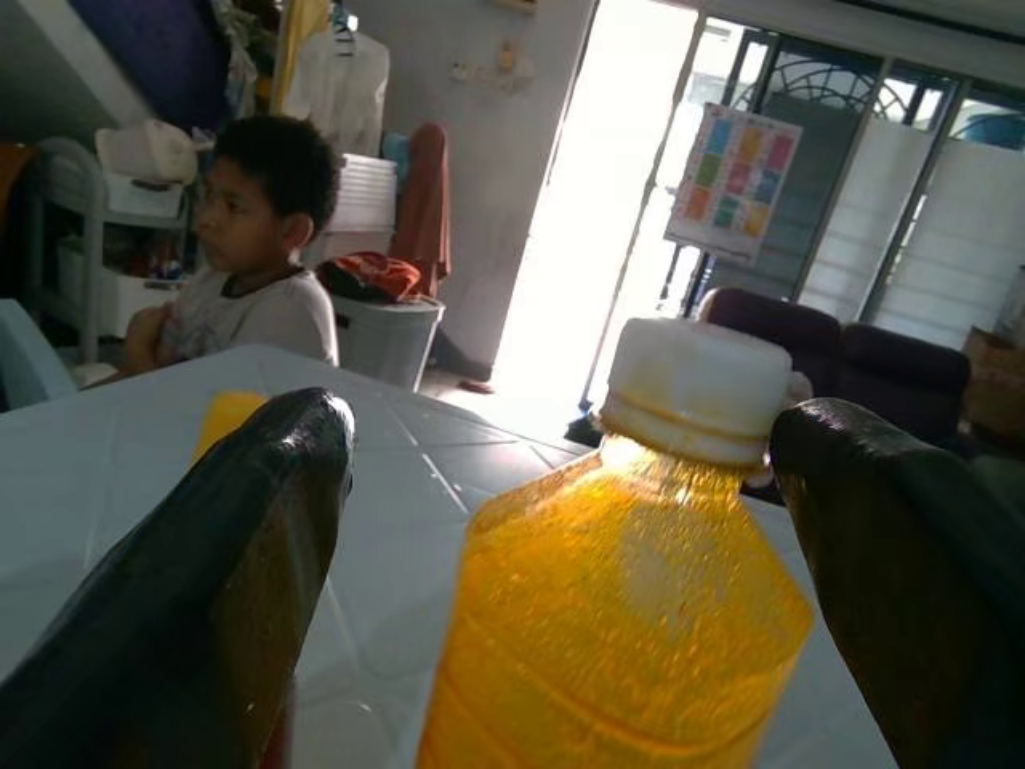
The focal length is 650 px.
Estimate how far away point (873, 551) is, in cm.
7.3
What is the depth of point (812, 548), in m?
0.087
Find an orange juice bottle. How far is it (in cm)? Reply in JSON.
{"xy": [631, 624], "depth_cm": 9.8}
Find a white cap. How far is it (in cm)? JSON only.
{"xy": [695, 388], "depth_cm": 9.5}
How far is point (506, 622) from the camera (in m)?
0.106
